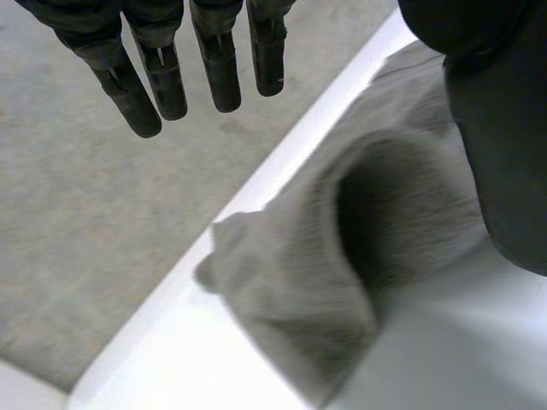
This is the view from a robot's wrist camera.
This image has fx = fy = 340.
Which object has the greater depth, the spot at column 68, row 188 or the spot at column 243, row 69?
the spot at column 243, row 69
If I drew a straight line from the spot at column 136, row 330 to the spot at column 271, row 131, how long would it be?
roughly 0.486 meters
So how far away from us is the spot at column 8, row 195 in this picture?
roughly 0.572 meters
Could you estimate how far the spot at column 271, row 131 is from the camera?
roughly 0.758 meters
